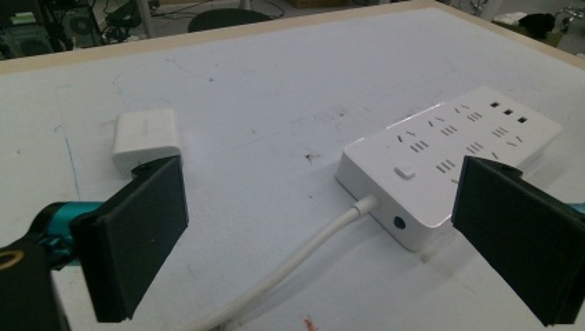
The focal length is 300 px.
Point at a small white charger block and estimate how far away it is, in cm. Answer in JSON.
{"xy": [146, 127], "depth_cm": 22.7}
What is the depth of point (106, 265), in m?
0.06
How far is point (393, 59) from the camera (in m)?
0.41
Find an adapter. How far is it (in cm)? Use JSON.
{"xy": [400, 163], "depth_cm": 22.1}
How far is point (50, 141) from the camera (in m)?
0.25
